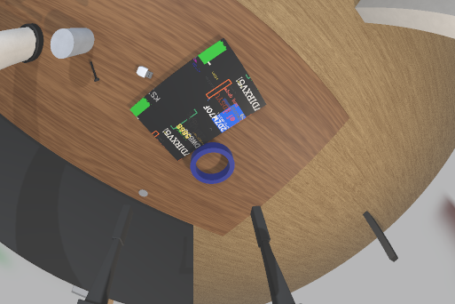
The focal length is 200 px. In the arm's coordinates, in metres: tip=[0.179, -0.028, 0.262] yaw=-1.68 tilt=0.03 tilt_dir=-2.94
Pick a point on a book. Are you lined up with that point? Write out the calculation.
Book: pixel (200, 100)
Going straight down, the gripper lands at: (194, 101)
Error right in the picture ≈ 0.011 m
Error up in the picture ≈ 0.001 m
Picture right, in the arm's axes = (cos(yaw), sin(yaw)) = (cos(-1.68), sin(-1.68)) = (-0.109, -0.994)
Picture up, in the arm's axes = (-sin(yaw), cos(yaw)) = (0.994, -0.109)
Move = error right × picture right + error up × picture up = 0.011 × (-0.109, -0.994) + 0.001 × (0.994, -0.109) = (0.000, -0.011) m
New position = tip + move = (0.179, -0.028) + (0.000, -0.011) = (0.179, -0.039) m
Length of the move = √(0.000² + (-0.011)²) = 0.011 m
Lined up (within 0.02 m)? 0.011 < 0.02, so yes
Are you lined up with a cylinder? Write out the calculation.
Cylinder: pixel (71, 42)
Going straight down, the gripper lands at: (194, 101)
Error right in the picture ≈ -0.200 m
Error up in the picture ≈ 0.134 m
Picture right, in the arm's axes = (cos(yaw), sin(yaw)) = (cos(-1.68), sin(-1.68)) = (-0.109, -0.994)
Picture up, in the arm's axes = (-sin(yaw), cos(yaw)) = (0.994, -0.109)
Move = error right × picture right + error up × picture up = -0.200 × (-0.109, -0.994) + 0.134 × (0.994, -0.109) = (0.155, 0.184) m
New position = tip + move = (0.179, -0.028) + (0.155, 0.184) = (0.334, 0.156) m
Length of the move = √(0.155² + 0.184²) = 0.241 m
Lined up (within 0.02 m)? 0.241 ≥ 0.02, so no
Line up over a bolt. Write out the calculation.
Bolt: pixel (93, 70)
Going straight down, the gripper lands at: (194, 101)
Error right in the picture ≈ -0.200 m
Error up in the picture ≈ 0.072 m
Picture right, in the arm's axes = (cos(yaw), sin(yaw)) = (cos(-1.68), sin(-1.68)) = (-0.109, -0.994)
Picture up, in the arm's axes = (-sin(yaw), cos(yaw)) = (0.994, -0.109)
Move = error right × picture right + error up × picture up = -0.200 × (-0.109, -0.994) + 0.072 × (0.994, -0.109) = (0.093, 0.191) m
New position = tip + move = (0.179, -0.028) + (0.093, 0.191) = (0.272, 0.163) m
Length of the move = √(0.093² + 0.191²) = 0.212 m
Lined up before moving (within 0.02 m)? 0.212 ≥ 0.02, so no
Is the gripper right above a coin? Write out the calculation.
Coin: pixel (143, 193)
Going straight down, the gripper lands at: (194, 101)
Error right in the picture ≈ -0.136 m
Error up in the picture ≈ -0.248 m
Picture right, in the arm's axes = (cos(yaw), sin(yaw)) = (cos(-1.68), sin(-1.68)) = (-0.109, -0.994)
Picture up, in the arm's axes = (-sin(yaw), cos(yaw)) = (0.994, -0.109)
Move = error right × picture right + error up × picture up = -0.136 × (-0.109, -0.994) + (-0.248) × (0.994, -0.109) = (-0.232, 0.162) m
New position = tip + move = (0.179, -0.028) + (-0.232, 0.162) = (-0.053, 0.134) m
Length of the move = √((-0.232)² + 0.162²) = 0.283 m
Lined up (within 0.02 m)? 0.283 ≥ 0.02, so no
